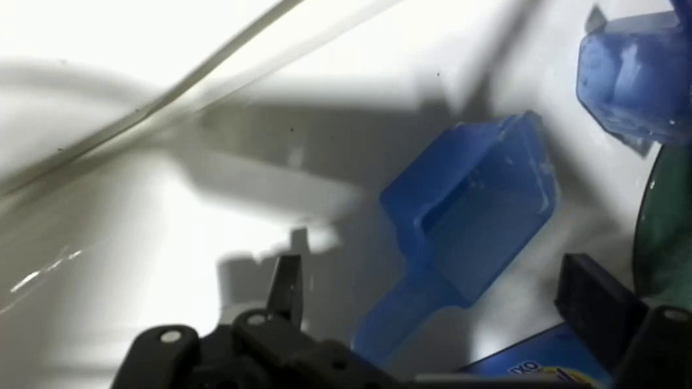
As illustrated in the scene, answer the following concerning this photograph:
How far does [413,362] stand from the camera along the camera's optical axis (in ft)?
0.913

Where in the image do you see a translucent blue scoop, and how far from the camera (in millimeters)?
(477,202), 242 millimeters

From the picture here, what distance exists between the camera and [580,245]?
34.8cm

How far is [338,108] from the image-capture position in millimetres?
212

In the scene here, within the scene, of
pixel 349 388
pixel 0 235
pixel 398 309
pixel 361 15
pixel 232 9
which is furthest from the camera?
pixel 398 309

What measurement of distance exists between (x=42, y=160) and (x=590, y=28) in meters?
0.298

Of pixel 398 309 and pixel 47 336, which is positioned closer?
pixel 47 336

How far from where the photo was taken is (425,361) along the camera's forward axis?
0.283 meters

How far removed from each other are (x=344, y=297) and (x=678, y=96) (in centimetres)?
19.8

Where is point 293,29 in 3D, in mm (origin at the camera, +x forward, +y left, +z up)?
(197, 22, 67)

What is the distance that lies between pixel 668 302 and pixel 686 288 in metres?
0.021

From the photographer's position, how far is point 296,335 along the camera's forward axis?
0.353 feet

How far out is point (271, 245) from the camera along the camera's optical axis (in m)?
0.208

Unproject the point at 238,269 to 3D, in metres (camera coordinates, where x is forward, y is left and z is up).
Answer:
(0.201, 0.046, -0.032)

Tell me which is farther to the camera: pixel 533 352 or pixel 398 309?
pixel 533 352

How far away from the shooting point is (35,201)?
16.2 cm

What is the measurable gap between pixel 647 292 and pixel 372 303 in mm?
292

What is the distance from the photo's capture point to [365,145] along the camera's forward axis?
223mm
